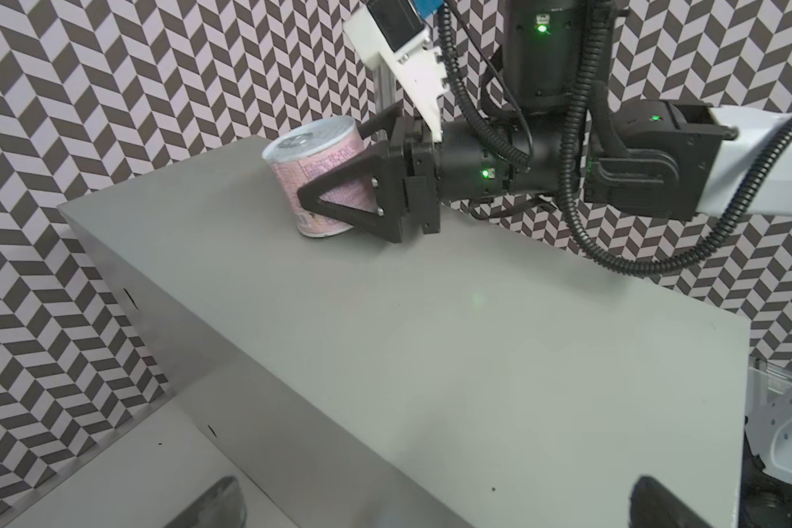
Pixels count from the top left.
fingertip move to the pink can (L/R, U/D, F/B) ... left: 0.079 metres, up: 0.037 metres and forward: 0.234 metres
